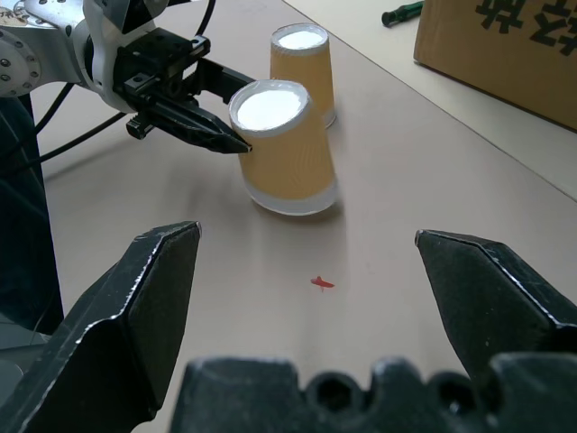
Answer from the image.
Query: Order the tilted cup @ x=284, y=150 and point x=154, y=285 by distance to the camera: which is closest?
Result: Pretty sure it's point x=154, y=285.
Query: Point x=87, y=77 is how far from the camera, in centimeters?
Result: Roughly 25.3 cm from the viewpoint.
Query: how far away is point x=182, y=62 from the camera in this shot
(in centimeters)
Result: Close to 25.4 cm.
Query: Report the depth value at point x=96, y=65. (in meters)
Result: Somewhere near 0.236 m.
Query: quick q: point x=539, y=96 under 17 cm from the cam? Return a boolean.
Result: False
